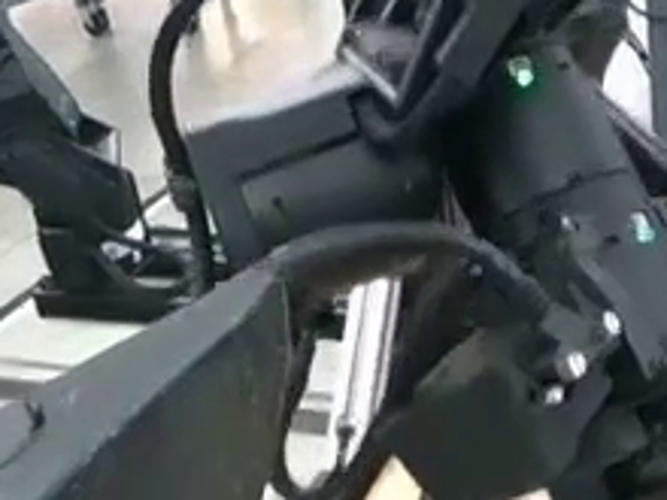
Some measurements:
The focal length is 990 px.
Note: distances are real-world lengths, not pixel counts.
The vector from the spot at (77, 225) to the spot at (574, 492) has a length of 45.1 cm.
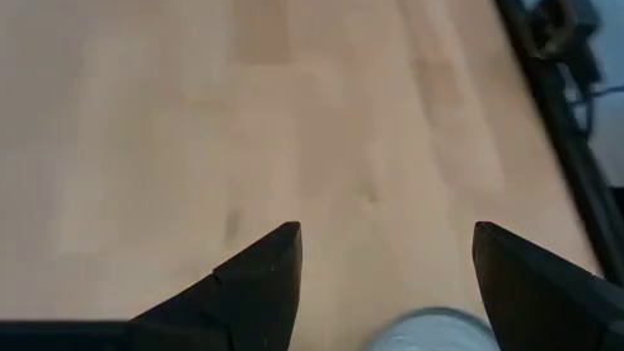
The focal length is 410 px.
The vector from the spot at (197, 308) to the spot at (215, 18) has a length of 31.4 cm.
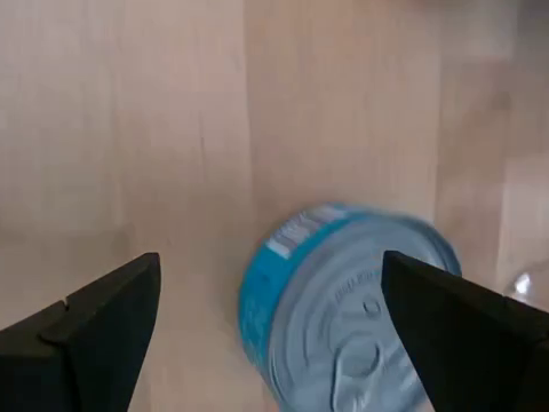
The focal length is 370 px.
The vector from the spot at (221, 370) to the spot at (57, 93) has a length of 11.7 cm.
